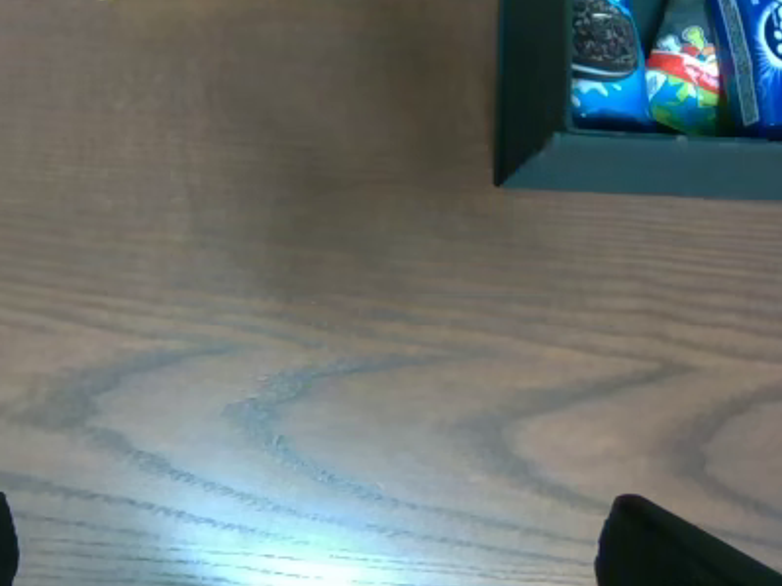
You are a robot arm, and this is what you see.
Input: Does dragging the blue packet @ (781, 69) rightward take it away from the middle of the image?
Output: Yes
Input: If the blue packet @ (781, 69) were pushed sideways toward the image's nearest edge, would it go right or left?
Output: Right
